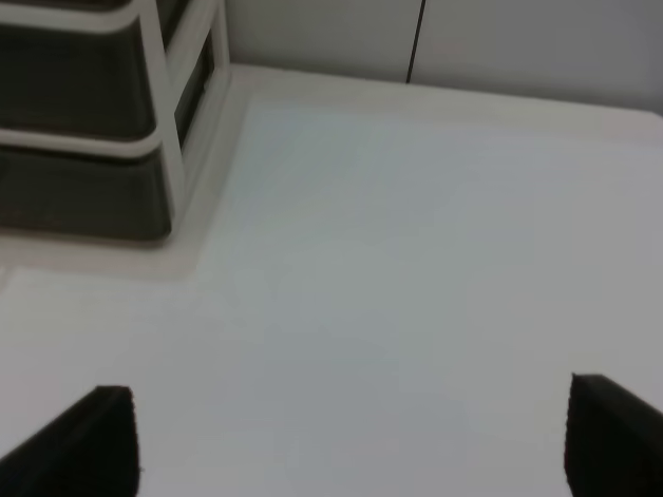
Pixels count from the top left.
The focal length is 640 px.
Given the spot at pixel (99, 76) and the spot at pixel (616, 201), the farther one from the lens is the spot at pixel (616, 201).
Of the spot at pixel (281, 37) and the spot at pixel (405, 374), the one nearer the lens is the spot at pixel (405, 374).
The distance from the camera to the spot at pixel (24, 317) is 0.448 meters.
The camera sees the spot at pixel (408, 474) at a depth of 0.405 meters.
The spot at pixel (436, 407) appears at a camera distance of 0.433 meters.
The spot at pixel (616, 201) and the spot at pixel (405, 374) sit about 0.262 meters from each other.
